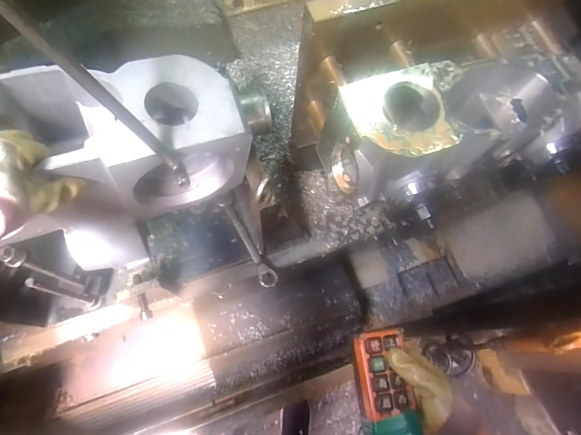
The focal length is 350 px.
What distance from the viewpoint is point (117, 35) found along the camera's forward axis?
1.458 metres

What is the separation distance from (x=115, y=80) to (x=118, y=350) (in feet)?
2.705

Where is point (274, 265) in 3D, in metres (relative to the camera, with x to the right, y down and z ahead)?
(-0.039, 0.120, 0.846)

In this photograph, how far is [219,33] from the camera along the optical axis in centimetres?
148.0

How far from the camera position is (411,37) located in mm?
584

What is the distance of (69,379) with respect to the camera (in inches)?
37.77

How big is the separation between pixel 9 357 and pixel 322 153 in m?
0.767

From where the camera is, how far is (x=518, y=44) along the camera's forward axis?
634mm

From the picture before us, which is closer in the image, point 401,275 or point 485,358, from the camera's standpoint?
point 485,358

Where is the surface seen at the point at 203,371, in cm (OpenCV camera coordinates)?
(-24.8, 43.7, 95.9)

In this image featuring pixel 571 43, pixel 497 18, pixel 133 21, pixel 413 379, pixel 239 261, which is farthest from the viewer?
pixel 133 21

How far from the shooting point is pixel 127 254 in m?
0.609

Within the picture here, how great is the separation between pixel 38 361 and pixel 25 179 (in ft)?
2.201

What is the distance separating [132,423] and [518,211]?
61.56 inches

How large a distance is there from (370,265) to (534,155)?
83.3 cm

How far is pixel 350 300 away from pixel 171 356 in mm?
576

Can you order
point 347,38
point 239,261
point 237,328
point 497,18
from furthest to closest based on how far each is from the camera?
point 237,328
point 239,261
point 497,18
point 347,38

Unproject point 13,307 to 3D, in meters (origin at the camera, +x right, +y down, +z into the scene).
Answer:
(-0.558, 0.183, 0.683)

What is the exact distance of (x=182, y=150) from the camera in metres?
0.456

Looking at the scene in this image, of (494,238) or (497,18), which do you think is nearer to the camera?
(497,18)

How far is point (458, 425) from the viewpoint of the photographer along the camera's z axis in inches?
15.98

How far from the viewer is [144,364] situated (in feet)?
3.242

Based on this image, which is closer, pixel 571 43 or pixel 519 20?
pixel 519 20
